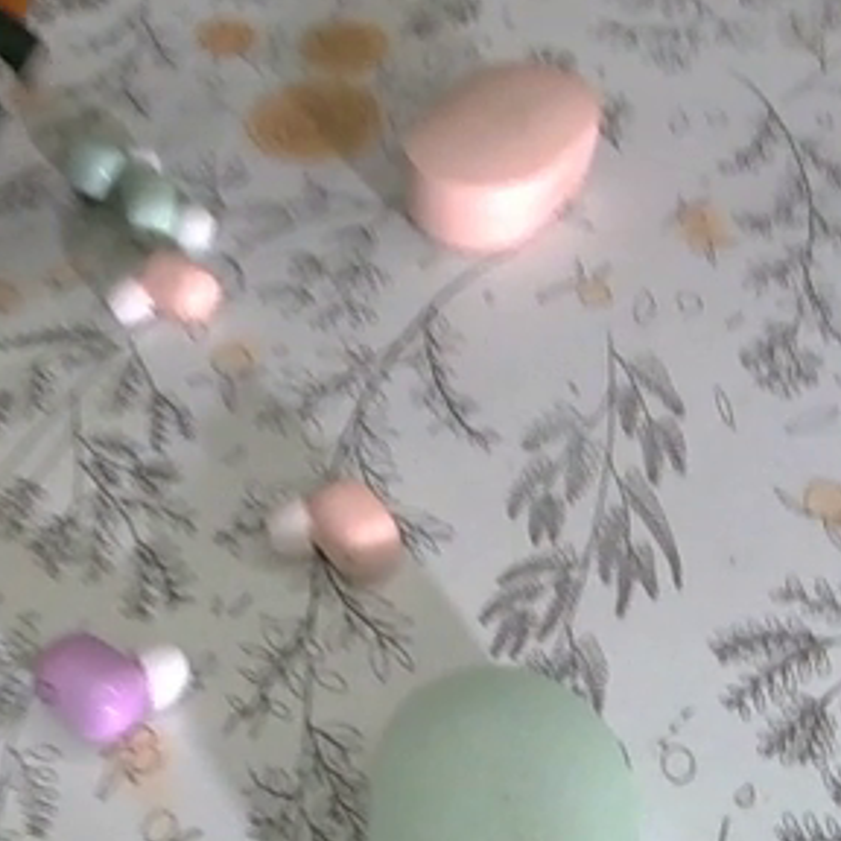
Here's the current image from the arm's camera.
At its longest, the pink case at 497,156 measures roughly 2.3 in.
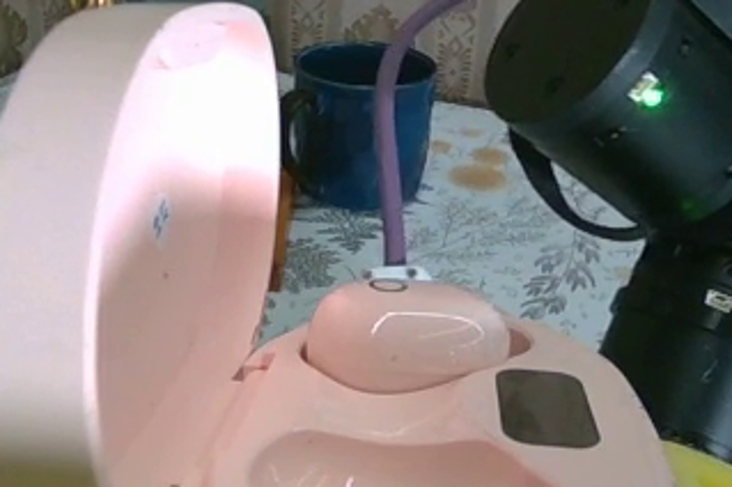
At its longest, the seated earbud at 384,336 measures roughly 0.8 in.
